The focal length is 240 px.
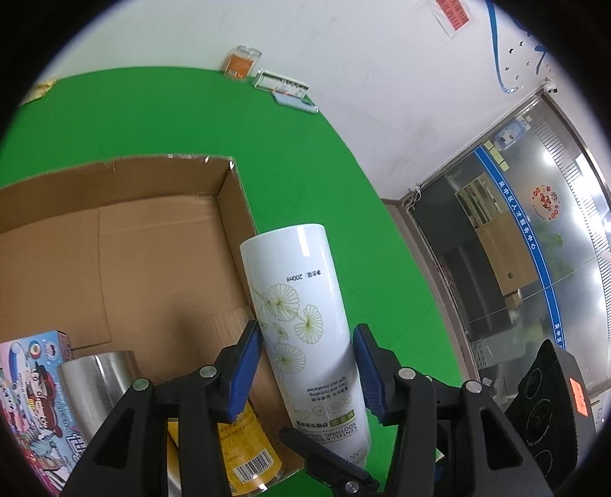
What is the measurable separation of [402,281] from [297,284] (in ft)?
1.472

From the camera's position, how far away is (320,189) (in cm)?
48.2

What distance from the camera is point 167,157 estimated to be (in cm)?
21.1

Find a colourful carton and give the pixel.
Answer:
(27,401)

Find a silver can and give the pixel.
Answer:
[96,382]

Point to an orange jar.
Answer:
(241, 63)

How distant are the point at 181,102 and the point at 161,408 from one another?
56.8 cm

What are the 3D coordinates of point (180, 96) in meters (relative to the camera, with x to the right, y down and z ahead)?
(-0.291, -0.387, 0.388)

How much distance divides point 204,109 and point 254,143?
0.502 ft

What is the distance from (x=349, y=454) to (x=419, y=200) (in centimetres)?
251.5

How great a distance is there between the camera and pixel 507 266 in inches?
61.57

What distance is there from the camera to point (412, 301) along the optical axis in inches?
19.32

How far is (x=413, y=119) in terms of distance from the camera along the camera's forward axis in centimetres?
107.9

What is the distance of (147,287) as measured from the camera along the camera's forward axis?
21.8cm

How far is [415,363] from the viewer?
40.7 centimetres

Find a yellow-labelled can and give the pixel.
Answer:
(244, 444)

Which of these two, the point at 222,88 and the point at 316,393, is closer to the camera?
the point at 316,393

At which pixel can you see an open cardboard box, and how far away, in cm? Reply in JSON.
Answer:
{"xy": [115, 245], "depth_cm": 20.9}

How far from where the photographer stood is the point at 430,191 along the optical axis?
6.850ft

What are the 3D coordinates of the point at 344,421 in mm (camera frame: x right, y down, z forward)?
(21, 86, 107)

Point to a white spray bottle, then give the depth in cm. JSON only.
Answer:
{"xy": [306, 329], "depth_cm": 10.9}

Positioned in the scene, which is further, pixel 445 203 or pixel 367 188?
pixel 445 203

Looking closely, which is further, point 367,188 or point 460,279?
point 460,279
